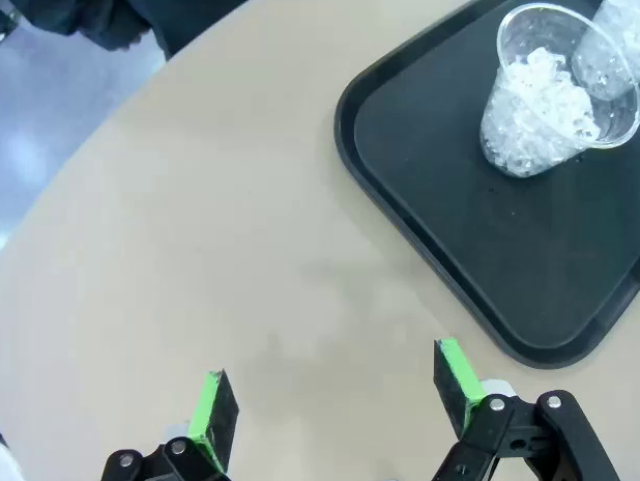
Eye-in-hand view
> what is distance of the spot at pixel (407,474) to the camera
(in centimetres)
23.1cm
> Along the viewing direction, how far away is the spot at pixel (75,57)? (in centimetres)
155.6cm
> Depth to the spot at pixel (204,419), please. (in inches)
4.1in
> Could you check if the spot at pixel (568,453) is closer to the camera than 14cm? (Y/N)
Y
